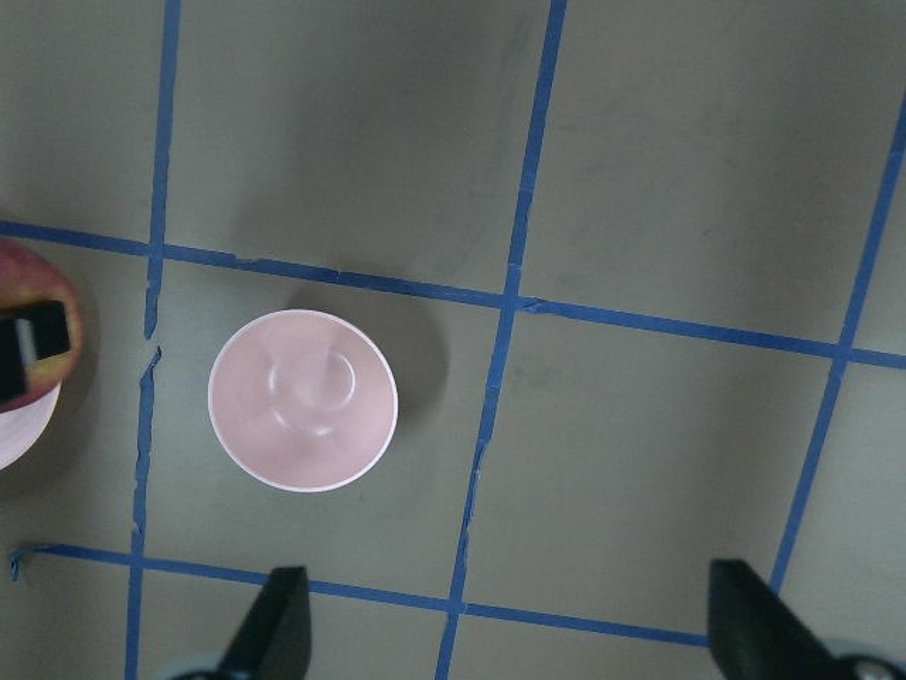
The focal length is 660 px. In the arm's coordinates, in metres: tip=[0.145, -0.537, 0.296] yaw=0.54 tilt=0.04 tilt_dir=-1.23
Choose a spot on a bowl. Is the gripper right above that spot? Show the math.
Bowl: at (303, 403)
Spot straight below the gripper: (480, 362)
Gap right in the picture ≈ -0.126 m
Gap up in the picture ≈ -0.027 m
Picture right, in the arm's axes = (cos(yaw), sin(yaw)) = (cos(0.54), sin(0.54)) = (0.858, 0.514)
Picture up, in the arm's axes = (-sin(yaw), cos(yaw)) = (-0.514, 0.858)
Move = gap right × picture right + gap up × picture up = -0.126 × (0.858, 0.514) + (-0.027) × (-0.514, 0.858) = (-0.094, -0.088) m
New position = tip + move = (0.145, -0.537) + (-0.094, -0.088) = (0.051, -0.625) m
Length of the move = √((-0.094)² + (-0.088)²) = 0.129 m
Lined up (within 0.02 m)? 0.129 ≥ 0.02, so no
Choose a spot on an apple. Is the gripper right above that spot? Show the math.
Apple: at (30, 279)
Spot straight below the gripper: (480, 362)
Gap right in the picture ≈ -0.222 m
Gap up in the picture ≈ 0.070 m
Picture right, in the arm's axes = (cos(yaw), sin(yaw)) = (cos(0.54), sin(0.54)) = (0.858, 0.514)
Picture up, in the arm's axes = (-sin(yaw), cos(yaw)) = (-0.514, 0.858)
Move = gap right × picture right + gap up × picture up = -0.222 × (0.858, 0.514) + 0.070 × (-0.514, 0.858) = (-0.226, -0.054) m
New position = tip + move = (0.145, -0.537) + (-0.226, -0.054) = (-0.081, -0.591) m
Length of the move = √((-0.226)² + (-0.054)²) = 0.232 m
Lined up (within 0.02 m)? 0.232 ≥ 0.02, so no
